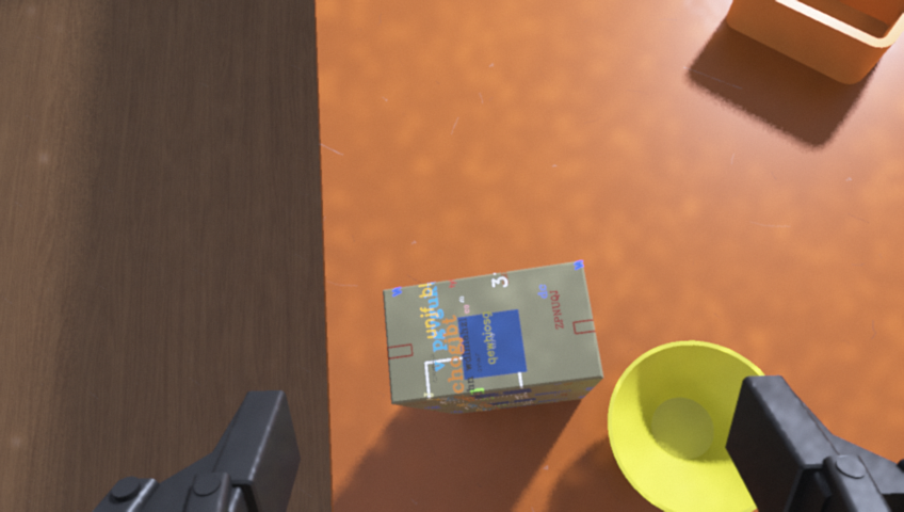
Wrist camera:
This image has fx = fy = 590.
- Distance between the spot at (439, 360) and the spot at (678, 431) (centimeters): 17.1
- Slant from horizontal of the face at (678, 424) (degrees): 0
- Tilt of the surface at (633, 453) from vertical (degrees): 35
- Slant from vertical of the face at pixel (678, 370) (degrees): 35
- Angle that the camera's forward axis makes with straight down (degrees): 19
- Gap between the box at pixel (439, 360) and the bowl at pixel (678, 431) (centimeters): 1.1
